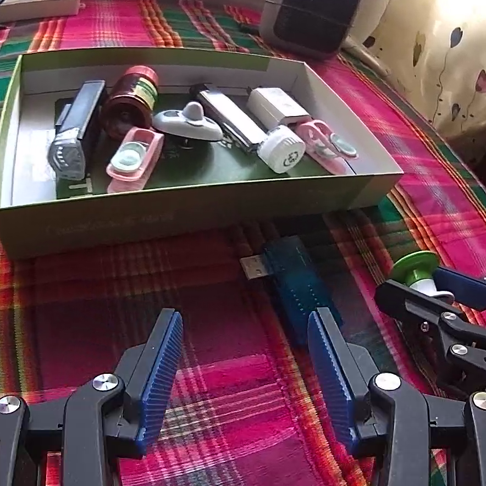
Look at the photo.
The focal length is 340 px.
**Question:** Under the convention that brightness falls off with distance from the lens in a depth image, which object shows up more brightly, the black torch or the white charger block at pixel (277, 106)?
**Answer:** the black torch

**Question:** After spinning the image half a turn, is the black torch on the right-hand side?
**Answer:** yes

**Question:** If the photo is revealed on screen with an upward wipe, which of the white power strip or the black torch shows up first?
**Answer:** the black torch

**Question:** Looking at the front of a transparency of this image, is the grey oval gadget on the left or right of the white charger block at pixel (277, 106)?
**Answer:** left

**Question:** Suppose the white charger block at pixel (277, 106) slid a tiny bit right within the picture. Would its on-screen distance from the black torch grow?
**Answer:** yes

**Question:** In a nearest-first ordering of the white power strip and the black torch by distance from the camera, would placing the black torch first be wrong or correct?
**Answer:** correct

